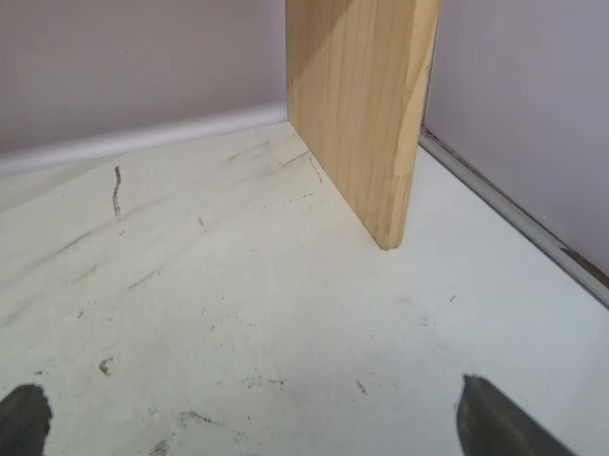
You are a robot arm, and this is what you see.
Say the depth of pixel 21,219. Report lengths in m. 0.323 m
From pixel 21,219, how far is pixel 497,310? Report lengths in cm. 34.5 cm
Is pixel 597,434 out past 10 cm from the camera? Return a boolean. true
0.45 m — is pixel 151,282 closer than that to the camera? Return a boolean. true
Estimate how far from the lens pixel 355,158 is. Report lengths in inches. 12.4 in
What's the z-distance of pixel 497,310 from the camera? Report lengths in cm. 27.9 cm
